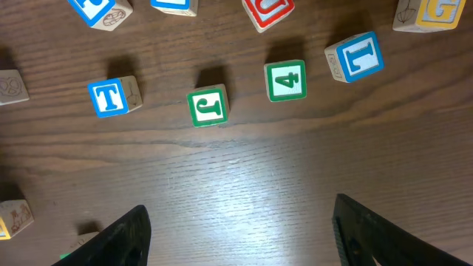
(1) If a reach ended at the block @ [353, 55] instead of the cube @ [208, 100], which way must the arm go to fix it, left or right?
1. left 2. right
Solution: 1
(2) From the camera's view, the space between the cube @ [208, 100] and the block @ [353, 55] lies on which side of the block @ [353, 55], right or left?
1. left 2. right
Solution: 1
